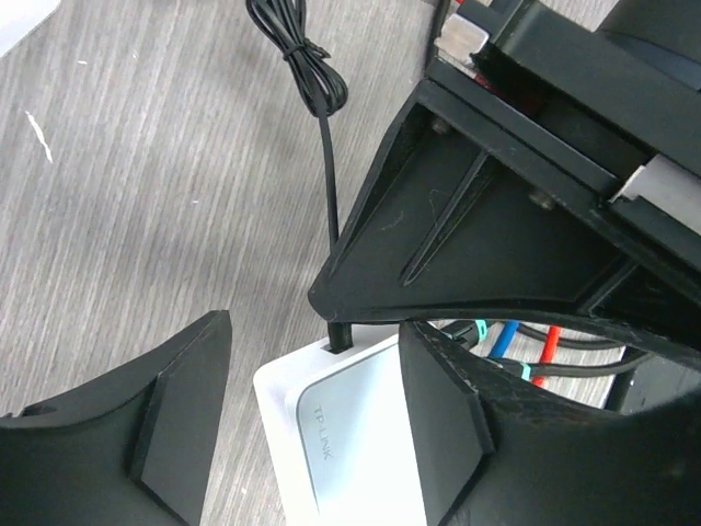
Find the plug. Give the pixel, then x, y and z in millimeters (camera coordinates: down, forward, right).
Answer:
(337, 338), at (25, 159, -4)

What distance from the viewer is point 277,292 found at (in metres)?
0.263

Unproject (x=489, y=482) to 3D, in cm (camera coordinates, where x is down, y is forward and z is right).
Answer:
(3.4, 7.4, 2.1)

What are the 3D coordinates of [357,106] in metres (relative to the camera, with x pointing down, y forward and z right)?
(-0.086, 0.261, 0.004)

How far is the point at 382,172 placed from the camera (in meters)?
0.126

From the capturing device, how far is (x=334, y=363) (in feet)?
0.504

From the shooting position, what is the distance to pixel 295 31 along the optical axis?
238mm

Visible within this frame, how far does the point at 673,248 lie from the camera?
0.087 m

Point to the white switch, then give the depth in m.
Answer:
(351, 438), 0.157 m

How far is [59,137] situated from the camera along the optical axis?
0.737 feet

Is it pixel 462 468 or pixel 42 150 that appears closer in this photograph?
pixel 462 468

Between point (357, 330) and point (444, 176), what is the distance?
0.068m

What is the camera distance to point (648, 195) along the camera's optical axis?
3.46 inches

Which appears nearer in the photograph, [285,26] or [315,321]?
[285,26]

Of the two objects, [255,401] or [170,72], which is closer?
[170,72]

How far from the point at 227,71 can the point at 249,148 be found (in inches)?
1.58

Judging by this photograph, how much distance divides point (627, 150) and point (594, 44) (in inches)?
0.85

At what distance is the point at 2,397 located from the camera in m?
0.233

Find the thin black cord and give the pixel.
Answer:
[329,164]

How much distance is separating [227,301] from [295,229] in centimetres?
5.5
